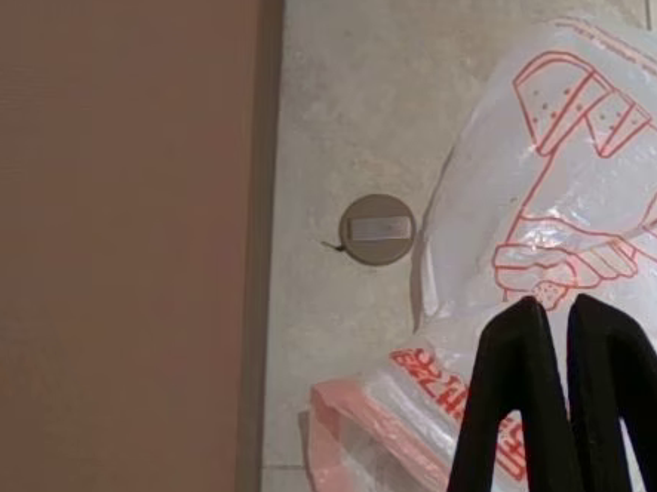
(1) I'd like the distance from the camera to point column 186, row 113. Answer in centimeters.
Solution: About 57.9 cm.
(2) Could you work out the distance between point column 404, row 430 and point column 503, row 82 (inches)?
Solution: About 10.6 in.
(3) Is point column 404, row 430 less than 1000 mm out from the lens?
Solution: Yes.
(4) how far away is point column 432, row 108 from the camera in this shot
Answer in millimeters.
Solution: About 783 mm.
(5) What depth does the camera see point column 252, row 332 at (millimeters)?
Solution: About 676 mm.
